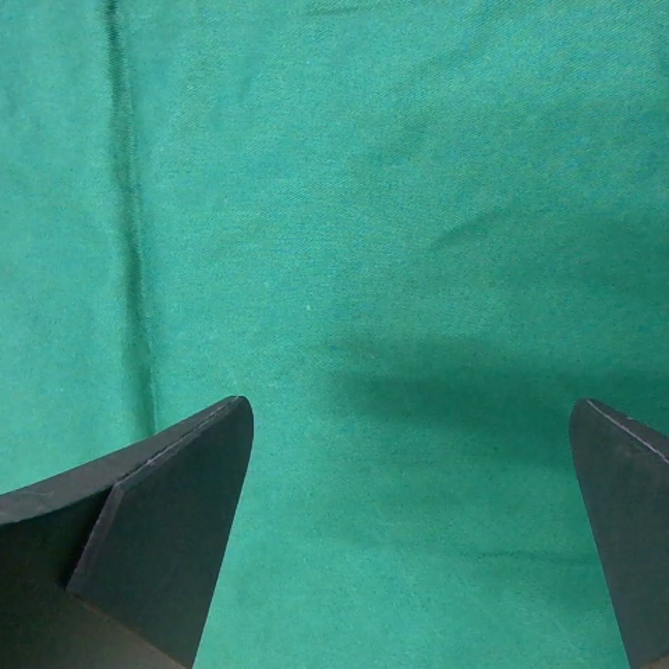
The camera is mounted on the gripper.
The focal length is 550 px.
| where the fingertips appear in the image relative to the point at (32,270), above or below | Below. |
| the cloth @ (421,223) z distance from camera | 18 centimeters. |
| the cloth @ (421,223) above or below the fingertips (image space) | Above. |
